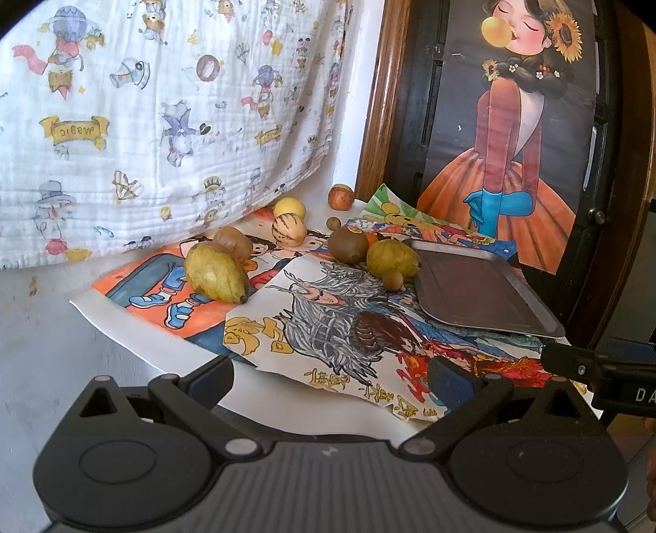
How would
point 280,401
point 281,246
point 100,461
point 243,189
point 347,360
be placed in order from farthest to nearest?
point 281,246 → point 243,189 → point 347,360 → point 280,401 → point 100,461

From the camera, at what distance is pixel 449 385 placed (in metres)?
0.111

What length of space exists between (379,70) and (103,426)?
0.906 meters

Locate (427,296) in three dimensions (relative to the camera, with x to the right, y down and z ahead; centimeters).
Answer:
(11.8, 1.5, 35.6)

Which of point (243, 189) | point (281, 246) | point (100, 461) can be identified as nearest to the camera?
point (100, 461)

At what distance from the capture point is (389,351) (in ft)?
0.782

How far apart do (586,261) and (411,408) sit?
114.0 centimetres

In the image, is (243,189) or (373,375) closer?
(373,375)

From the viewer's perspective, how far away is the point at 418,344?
0.265 m

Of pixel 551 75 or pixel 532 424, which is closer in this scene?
pixel 532 424

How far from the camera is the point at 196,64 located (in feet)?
0.807

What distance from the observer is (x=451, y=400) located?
0.357ft

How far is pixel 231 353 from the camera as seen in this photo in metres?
0.218

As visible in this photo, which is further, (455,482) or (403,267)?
(403,267)

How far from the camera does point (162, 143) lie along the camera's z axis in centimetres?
25.7

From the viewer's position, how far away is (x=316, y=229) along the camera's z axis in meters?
0.568

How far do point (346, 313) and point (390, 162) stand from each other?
2.771 ft

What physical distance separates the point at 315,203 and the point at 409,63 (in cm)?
64.1

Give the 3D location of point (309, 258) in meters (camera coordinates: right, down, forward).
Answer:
(-0.027, -0.034, 0.400)

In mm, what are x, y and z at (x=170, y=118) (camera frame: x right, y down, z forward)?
(-168, -176, 254)

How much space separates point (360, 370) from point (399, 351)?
0.162ft

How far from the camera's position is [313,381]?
19.1cm

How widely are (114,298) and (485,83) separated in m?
1.131
